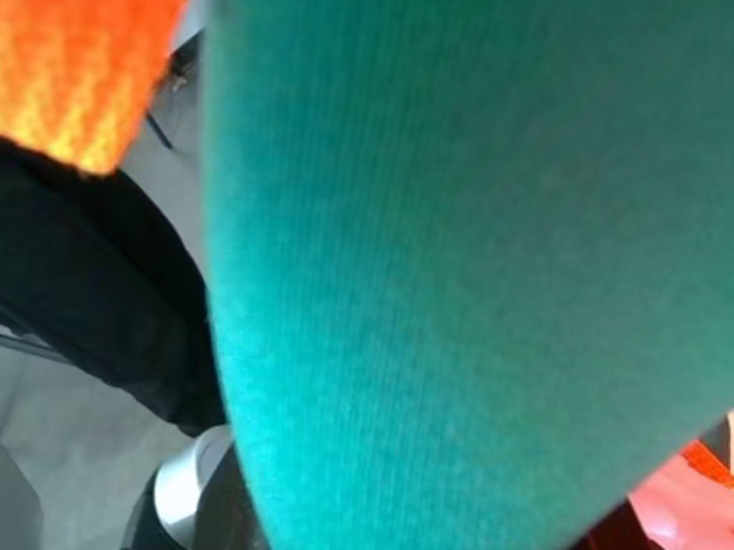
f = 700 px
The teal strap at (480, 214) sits 5 centimetres from the camera.
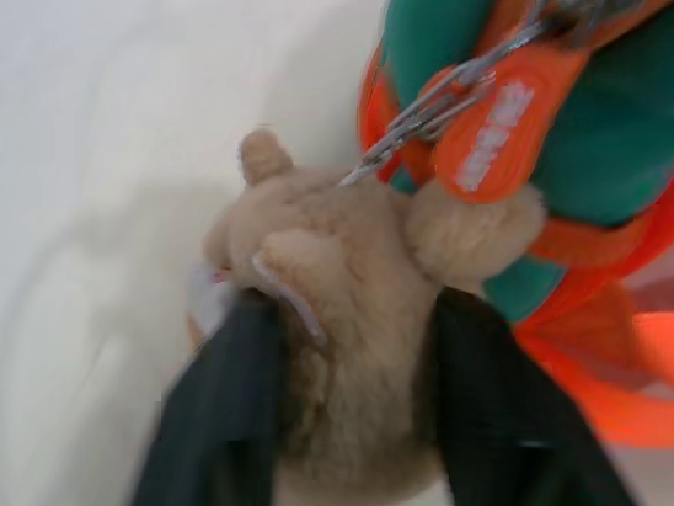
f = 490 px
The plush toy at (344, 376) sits 8 centimetres from the camera.
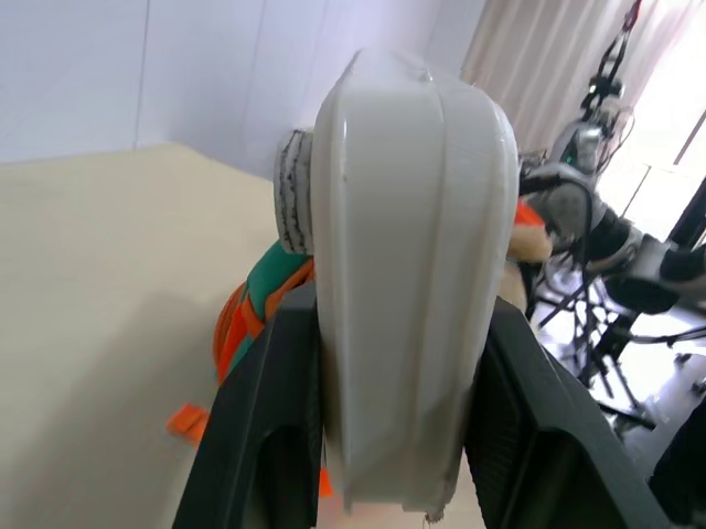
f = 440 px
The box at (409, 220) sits 6 centimetres from the camera.
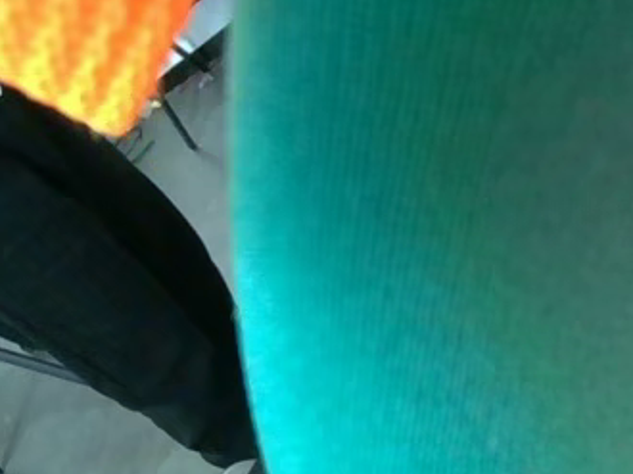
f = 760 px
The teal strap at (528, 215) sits 5 centimetres from the camera.
